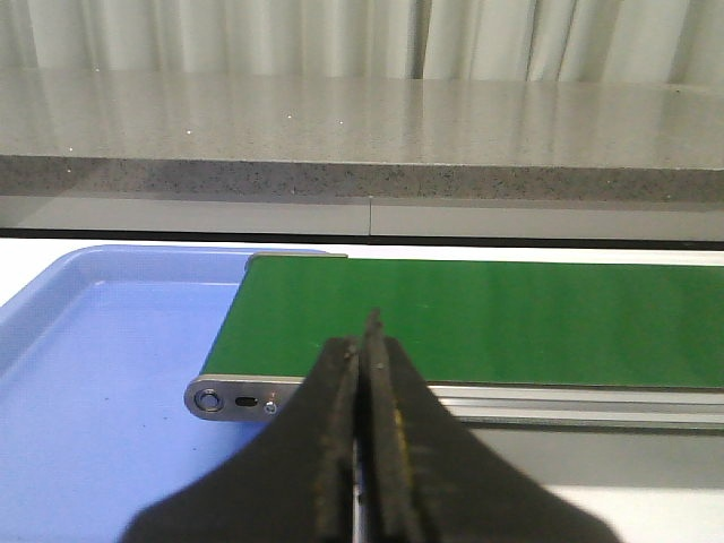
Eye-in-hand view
- the point at <143, 32> depth: 108.2cm
- further back: the point at <155, 407> or the point at <415, 67>: the point at <415, 67>
- closer: the point at <255, 367> or the point at <250, 268>: the point at <255, 367>
- the point at <264, 318> camera range: 35.9cm
